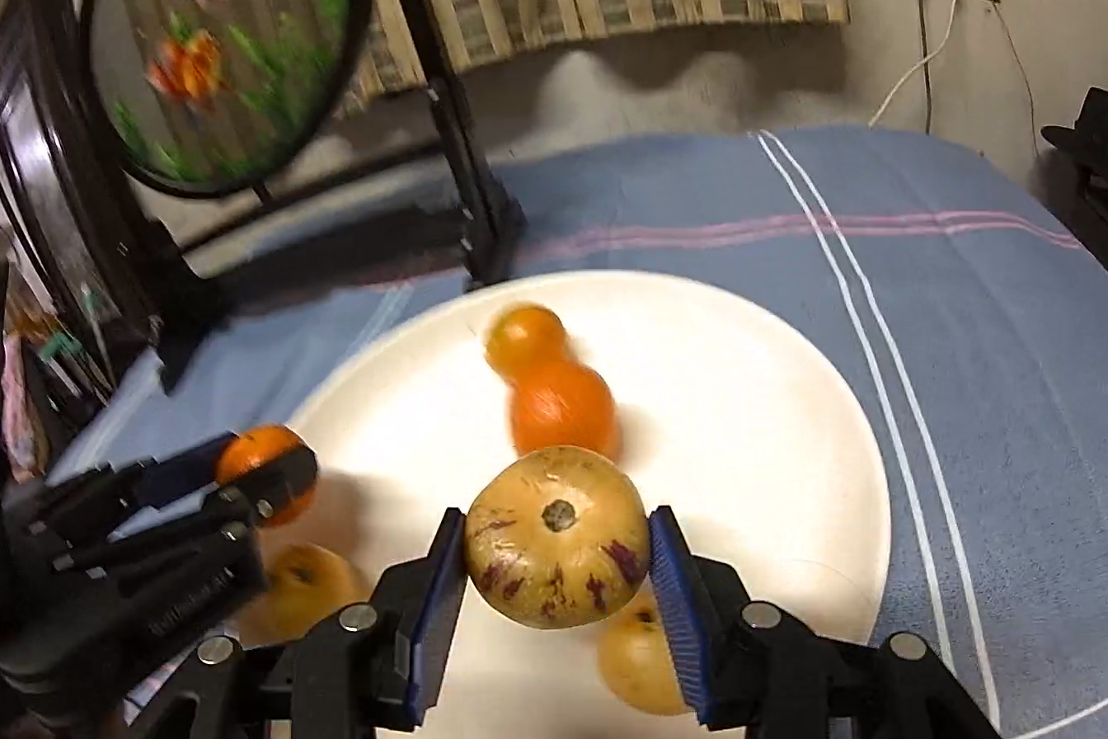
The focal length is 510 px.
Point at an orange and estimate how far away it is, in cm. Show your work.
Location: (561, 402)
Edge pixels: (509, 405), (615, 410)
Span in the image = √((615 - 509)² + (410 - 405)²) = 106 px
Real span ≈ 3.9 cm
Distance = focal length × real span / span in the image = 510 × 3.9 / 106 = 18.8 cm
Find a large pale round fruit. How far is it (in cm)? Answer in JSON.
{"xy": [557, 547], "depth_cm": 10.5}
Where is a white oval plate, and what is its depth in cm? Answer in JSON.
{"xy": [744, 431], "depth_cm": 19.2}
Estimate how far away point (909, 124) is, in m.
0.684
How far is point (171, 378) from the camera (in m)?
0.376
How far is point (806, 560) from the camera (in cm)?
14.4
